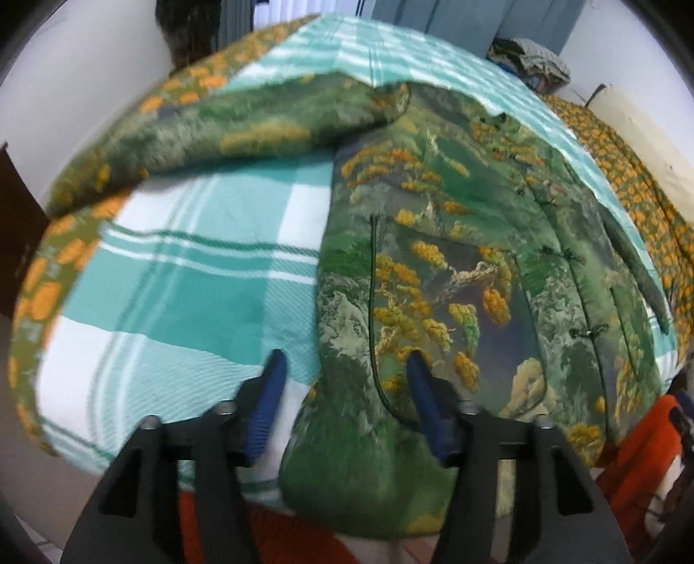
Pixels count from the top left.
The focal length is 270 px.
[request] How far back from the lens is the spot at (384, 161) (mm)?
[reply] 242 mm
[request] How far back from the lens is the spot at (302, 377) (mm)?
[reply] 155 mm
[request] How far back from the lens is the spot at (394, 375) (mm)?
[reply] 130 mm
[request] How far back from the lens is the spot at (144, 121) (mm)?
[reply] 226 mm
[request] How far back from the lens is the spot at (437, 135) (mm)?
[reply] 288 mm
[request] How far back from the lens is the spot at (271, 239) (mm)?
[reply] 203 mm
